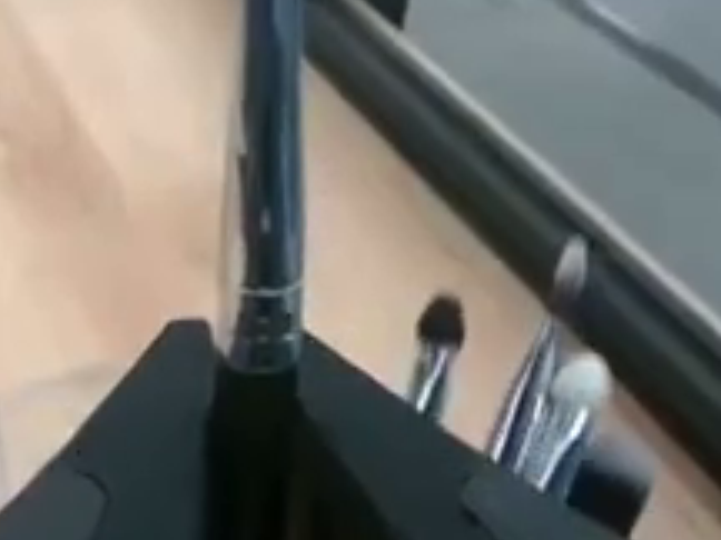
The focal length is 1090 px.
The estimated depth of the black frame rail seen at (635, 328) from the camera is 30.6 cm.
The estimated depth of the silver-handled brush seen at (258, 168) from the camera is 9.1 cm.
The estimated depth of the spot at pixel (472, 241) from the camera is 34.9 cm.
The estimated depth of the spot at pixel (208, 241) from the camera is 33.0 cm.
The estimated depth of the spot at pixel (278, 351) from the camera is 9.1 cm.
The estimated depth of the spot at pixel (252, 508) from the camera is 9.2 cm.
